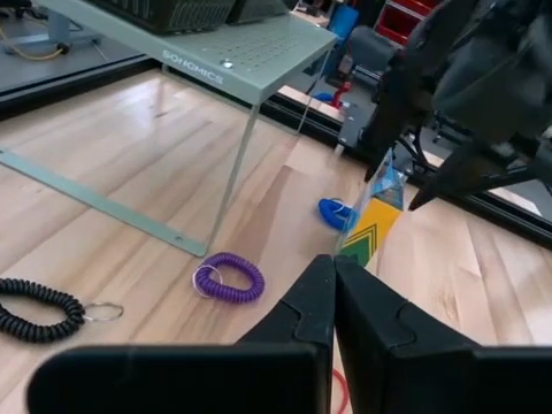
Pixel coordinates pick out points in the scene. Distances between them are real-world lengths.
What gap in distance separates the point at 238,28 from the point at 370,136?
0.296 meters

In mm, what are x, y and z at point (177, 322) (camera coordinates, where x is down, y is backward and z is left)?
(79, -259, 67)

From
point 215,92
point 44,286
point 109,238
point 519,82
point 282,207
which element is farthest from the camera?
point 215,92

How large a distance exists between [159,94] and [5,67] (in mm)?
2048

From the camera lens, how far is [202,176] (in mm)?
403

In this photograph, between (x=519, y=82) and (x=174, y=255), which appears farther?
(x=174, y=255)

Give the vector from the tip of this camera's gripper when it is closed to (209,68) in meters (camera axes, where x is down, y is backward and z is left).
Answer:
(-0.104, -0.121, 0.057)

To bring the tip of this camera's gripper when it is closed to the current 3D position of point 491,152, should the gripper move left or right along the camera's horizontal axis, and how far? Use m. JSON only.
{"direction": "right", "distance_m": 0.134}

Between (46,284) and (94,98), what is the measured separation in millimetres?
280

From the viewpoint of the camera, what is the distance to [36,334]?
0.218 m

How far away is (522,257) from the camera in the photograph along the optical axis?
50.8cm

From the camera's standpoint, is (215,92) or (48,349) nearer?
(48,349)

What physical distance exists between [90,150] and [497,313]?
0.455m

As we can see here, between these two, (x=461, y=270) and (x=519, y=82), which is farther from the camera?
(x=461, y=270)

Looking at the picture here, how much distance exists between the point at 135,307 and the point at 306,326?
22.2 cm

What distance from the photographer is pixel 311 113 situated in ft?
1.989

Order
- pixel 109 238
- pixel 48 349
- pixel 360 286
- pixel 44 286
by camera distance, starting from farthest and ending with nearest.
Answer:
pixel 109 238 → pixel 44 286 → pixel 48 349 → pixel 360 286

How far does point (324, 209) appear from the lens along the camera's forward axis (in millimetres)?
417

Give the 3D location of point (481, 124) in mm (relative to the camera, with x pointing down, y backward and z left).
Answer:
(-49, -211, -121)

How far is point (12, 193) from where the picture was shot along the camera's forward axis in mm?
301

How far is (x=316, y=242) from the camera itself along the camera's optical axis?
0.380 metres

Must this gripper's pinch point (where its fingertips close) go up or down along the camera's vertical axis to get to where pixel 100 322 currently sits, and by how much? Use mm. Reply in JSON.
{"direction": "down", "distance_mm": 53}

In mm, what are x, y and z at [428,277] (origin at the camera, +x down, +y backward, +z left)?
(77, -395, -167)

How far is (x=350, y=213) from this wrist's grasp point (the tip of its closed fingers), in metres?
0.301

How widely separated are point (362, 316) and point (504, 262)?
504 millimetres

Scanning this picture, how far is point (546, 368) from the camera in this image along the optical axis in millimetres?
33

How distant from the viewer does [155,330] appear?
0.816 feet
